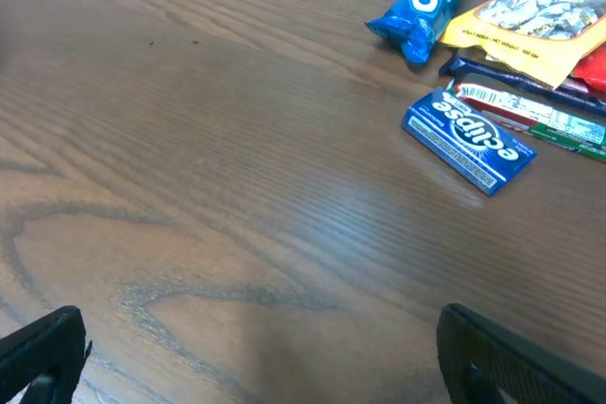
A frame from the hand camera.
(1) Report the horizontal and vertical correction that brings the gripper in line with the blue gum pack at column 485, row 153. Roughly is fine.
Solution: 142 millimetres to the right, then 4 millimetres up.
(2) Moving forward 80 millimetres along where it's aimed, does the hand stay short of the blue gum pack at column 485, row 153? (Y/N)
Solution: Y.
